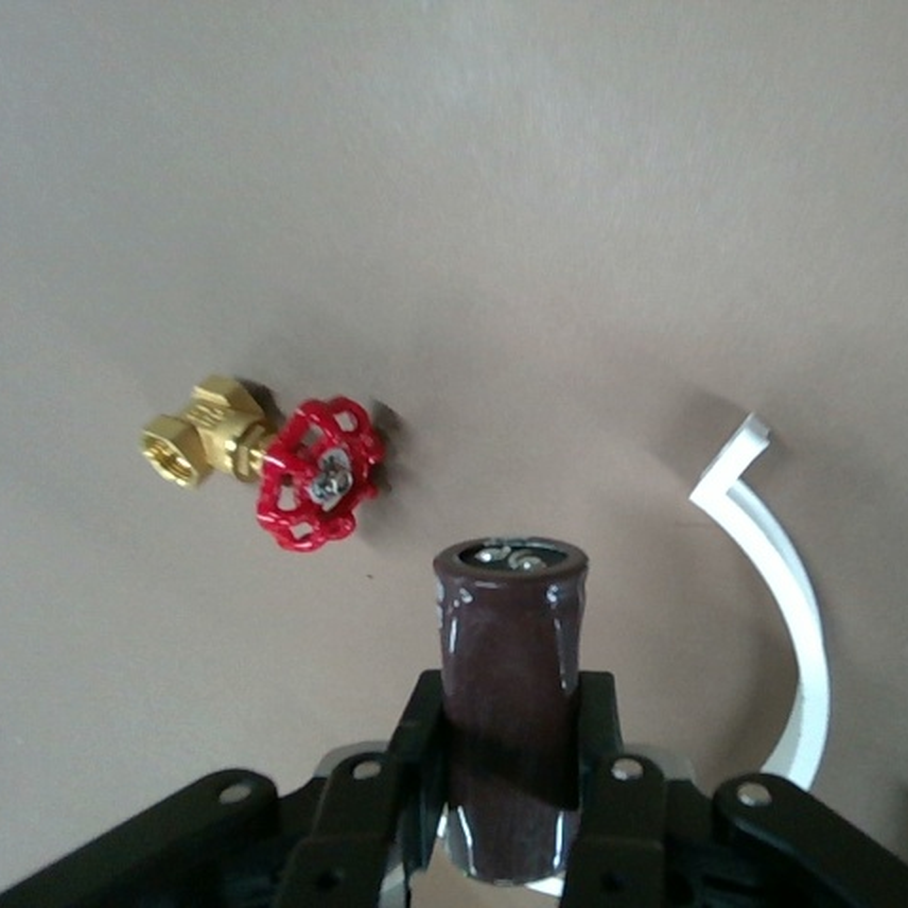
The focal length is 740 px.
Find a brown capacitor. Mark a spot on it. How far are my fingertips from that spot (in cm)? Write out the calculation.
Where the fingertips would meet: at (514, 739), depth ~ 16.4 cm
Brown capacitor: at (509, 729), depth ~ 13.8 cm
Ahead = object depth - fingertip depth = 13.8 - 16.4 = -2.6 cm
Right of the fingertips ~ 0.1 cm
Down from the fingertips ~ -1.2 cm
Distance = sqrt(ahead**2 + right**2 + down**2) = sqrt((-2.6)**2 + 0.1**2 + (-1.2)**2) = 2.9 cm
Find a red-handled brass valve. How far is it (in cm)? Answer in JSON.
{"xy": [275, 460], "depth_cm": 21.4}
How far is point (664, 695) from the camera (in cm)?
25.0
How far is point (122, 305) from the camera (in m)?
0.27
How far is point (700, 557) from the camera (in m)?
0.24
